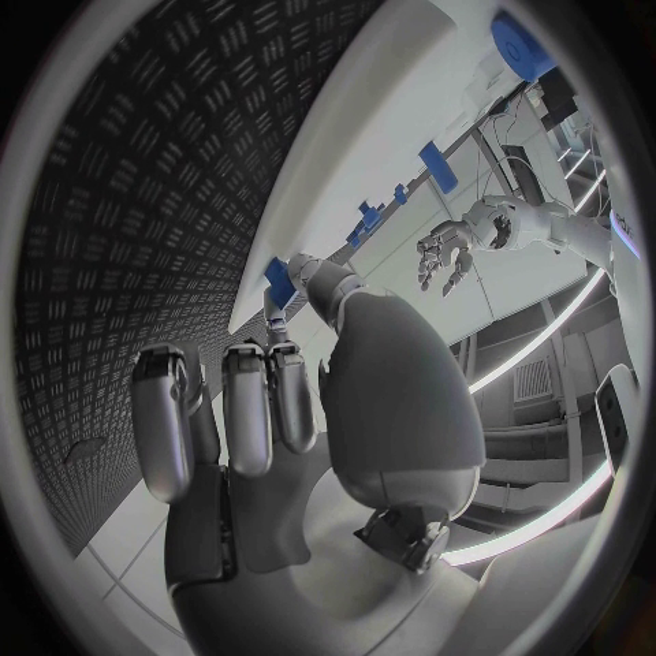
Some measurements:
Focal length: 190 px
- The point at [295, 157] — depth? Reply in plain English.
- From the lens, the point at [295, 157] is about 65 mm away.
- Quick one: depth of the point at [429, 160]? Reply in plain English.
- The point at [429, 160] lies at roughly 107 mm from the camera.
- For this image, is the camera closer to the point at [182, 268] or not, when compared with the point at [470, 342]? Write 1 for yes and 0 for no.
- 1
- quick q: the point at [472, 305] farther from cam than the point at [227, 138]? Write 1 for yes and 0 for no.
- 1
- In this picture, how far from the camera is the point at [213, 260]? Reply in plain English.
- From the lens, the point at [213, 260] is about 83 mm away.
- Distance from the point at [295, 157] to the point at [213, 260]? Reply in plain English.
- The distance separating the point at [213, 260] and the point at [295, 157] is roughly 57 mm.
